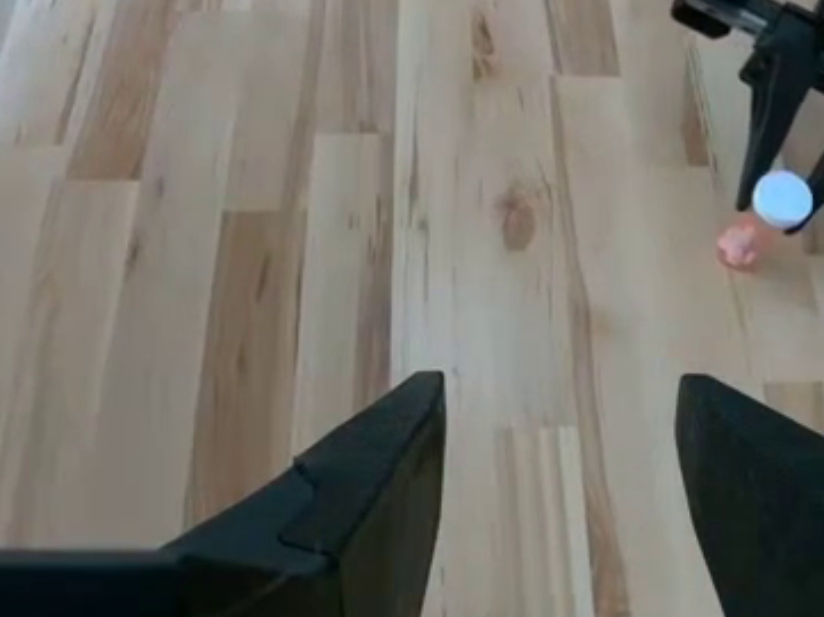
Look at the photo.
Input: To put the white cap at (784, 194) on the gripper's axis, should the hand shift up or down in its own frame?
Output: Down
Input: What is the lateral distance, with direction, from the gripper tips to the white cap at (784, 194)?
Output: Right: 11.6 centimeters
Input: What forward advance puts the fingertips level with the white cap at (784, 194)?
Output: 23.5 centimeters
